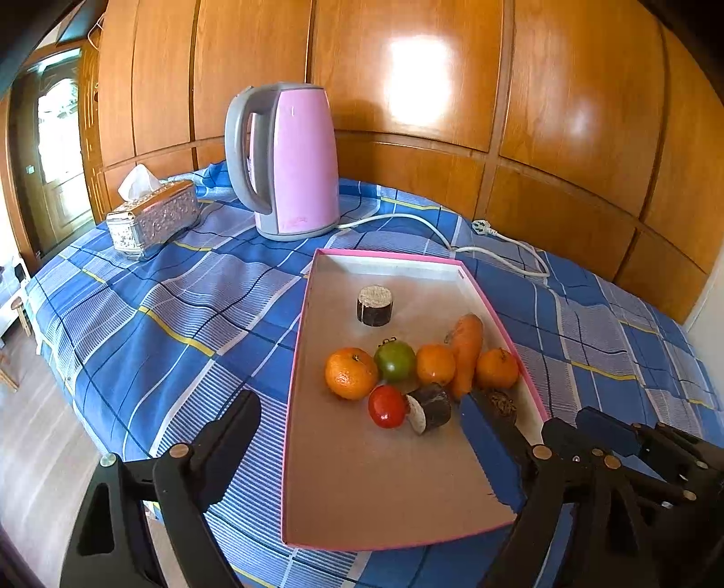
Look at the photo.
The surface at [447, 363] is at a depth of 20.6 centimeters.
Looking through the camera, the surface at [407, 449] is about 17.6 centimeters away.
Depth-wise, of the surface at [297, 470] and the surface at [396, 350], the nearer is the surface at [297, 470].
Relative to the camera, the surface at [294, 241] sits at a depth of 39.5 centimeters.
